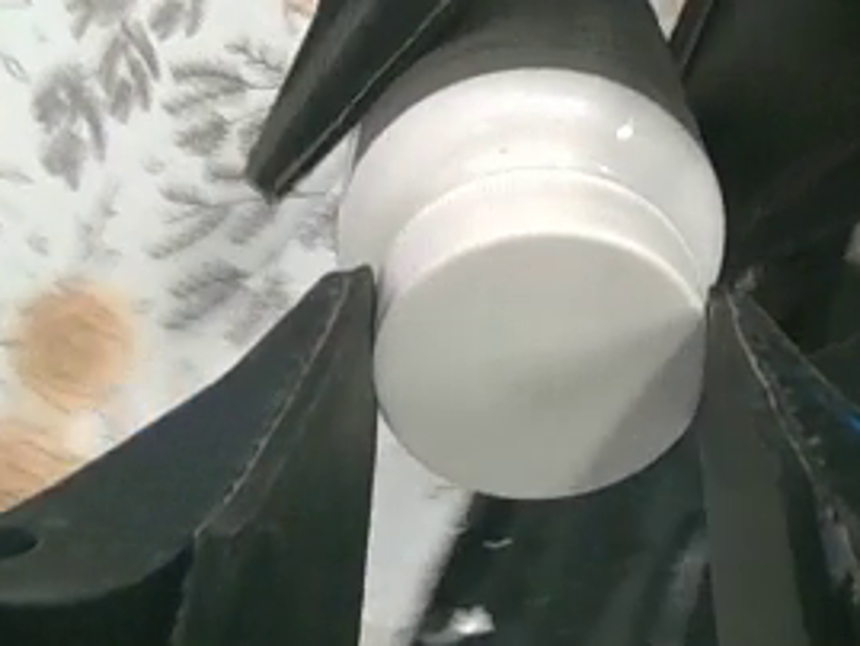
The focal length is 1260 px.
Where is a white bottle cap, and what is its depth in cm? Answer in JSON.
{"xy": [535, 215], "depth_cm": 13.4}
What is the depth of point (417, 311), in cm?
13.6
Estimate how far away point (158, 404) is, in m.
0.32
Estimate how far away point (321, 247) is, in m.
0.35
